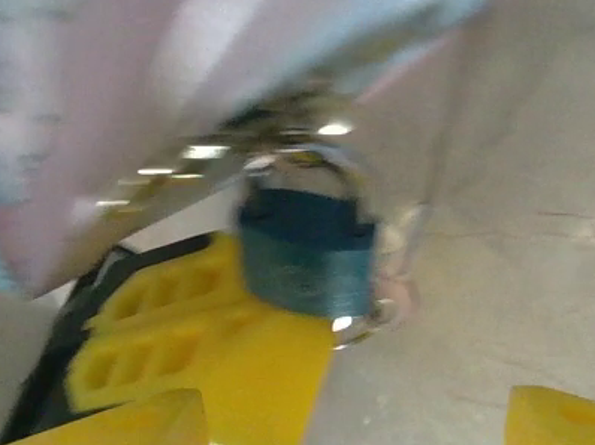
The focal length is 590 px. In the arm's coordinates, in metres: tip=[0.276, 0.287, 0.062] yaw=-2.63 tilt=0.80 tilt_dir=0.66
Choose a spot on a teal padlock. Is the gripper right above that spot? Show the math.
Teal padlock: at (308, 247)
Spot straight below the gripper: (526, 269)
Gap right in the image ≈ -0.014 m
Gap up in the image ≈ 0.024 m
Image right, in the arm's axes = (cos(yaw), sin(yaw)) = (cos(-2.63), sin(-2.63)) = (-0.872, -0.490)
Image up, in the arm's axes = (-sin(yaw), cos(yaw)) = (0.490, -0.872)
Move = gap right × image right + gap up × image up = -0.014 × (-0.872, -0.490) + 0.024 × (0.490, -0.872) = (0.024, -0.014) m
New position = tip + move = (0.276, 0.287) + (0.024, -0.014) = (0.300, 0.273) m
Distance to move = √(0.024² + (-0.014)²) = 0.028 m
Lined up (within 0.02 m)? 0.028 ≥ 0.02, so no
